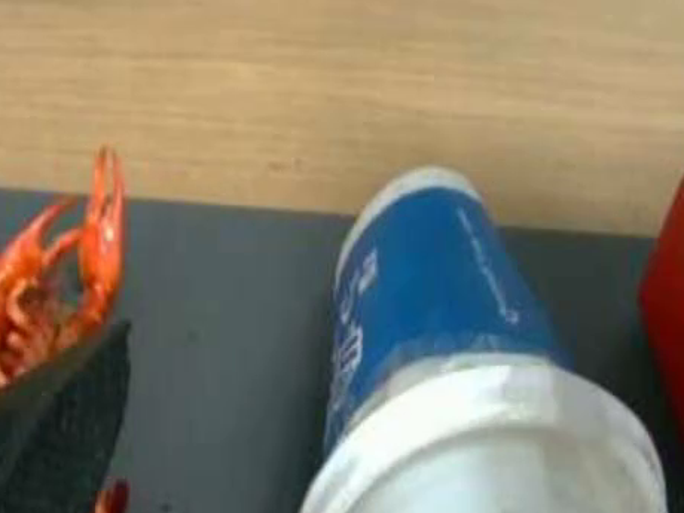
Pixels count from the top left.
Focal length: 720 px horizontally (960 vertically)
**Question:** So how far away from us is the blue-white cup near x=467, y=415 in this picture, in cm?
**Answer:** 14.4

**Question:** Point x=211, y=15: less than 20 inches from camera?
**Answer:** Yes.

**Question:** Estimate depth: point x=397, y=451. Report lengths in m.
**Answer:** 0.146

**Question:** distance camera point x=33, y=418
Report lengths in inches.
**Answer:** 3.6

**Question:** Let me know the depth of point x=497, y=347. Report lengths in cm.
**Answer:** 16.2

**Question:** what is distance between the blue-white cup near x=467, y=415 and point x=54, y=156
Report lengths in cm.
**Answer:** 25.7

